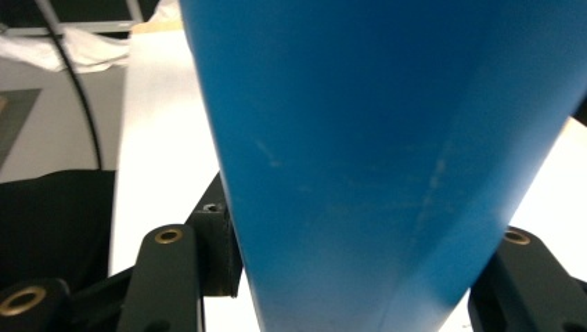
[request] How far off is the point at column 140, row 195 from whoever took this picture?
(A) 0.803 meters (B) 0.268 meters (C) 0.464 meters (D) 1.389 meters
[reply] (B)
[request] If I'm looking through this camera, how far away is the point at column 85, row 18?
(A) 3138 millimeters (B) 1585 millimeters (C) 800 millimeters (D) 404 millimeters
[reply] (B)
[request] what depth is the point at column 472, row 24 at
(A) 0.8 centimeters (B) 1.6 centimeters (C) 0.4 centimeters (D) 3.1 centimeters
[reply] (D)
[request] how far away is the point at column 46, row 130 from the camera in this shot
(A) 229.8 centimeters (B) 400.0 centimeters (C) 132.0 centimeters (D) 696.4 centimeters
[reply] (C)
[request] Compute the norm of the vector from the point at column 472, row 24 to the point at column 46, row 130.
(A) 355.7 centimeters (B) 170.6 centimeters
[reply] (B)
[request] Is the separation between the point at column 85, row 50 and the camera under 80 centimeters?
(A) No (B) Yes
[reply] (A)
